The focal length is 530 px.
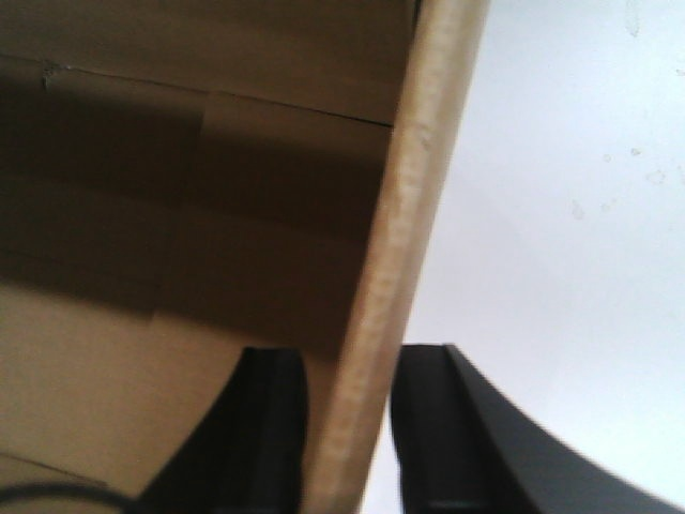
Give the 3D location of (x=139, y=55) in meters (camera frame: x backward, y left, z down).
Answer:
(-0.313, 0.118, -0.108)

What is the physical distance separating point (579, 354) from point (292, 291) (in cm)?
18.0

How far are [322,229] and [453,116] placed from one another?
25.1 cm

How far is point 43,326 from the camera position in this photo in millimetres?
343

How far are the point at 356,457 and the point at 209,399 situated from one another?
0.26 meters

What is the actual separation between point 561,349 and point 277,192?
202mm

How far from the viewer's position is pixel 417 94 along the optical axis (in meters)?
0.08

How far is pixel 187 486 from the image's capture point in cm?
7.3

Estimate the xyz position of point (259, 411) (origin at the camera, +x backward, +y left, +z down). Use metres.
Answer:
(-0.091, 0.014, 0.030)

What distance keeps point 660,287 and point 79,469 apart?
0.37m

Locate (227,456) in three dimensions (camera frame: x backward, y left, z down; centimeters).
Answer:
(-8.0, 1.7, 3.3)

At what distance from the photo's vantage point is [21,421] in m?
0.33

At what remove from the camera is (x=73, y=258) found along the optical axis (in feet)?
1.15

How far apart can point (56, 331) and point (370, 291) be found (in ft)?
1.07

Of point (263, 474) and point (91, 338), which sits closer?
point (263, 474)

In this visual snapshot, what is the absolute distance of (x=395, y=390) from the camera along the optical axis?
0.10 metres

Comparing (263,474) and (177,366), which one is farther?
(177,366)

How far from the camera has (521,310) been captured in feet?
1.10

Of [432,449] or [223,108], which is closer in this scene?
[432,449]

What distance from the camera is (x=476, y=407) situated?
0.279 ft

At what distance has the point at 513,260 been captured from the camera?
1.117 ft
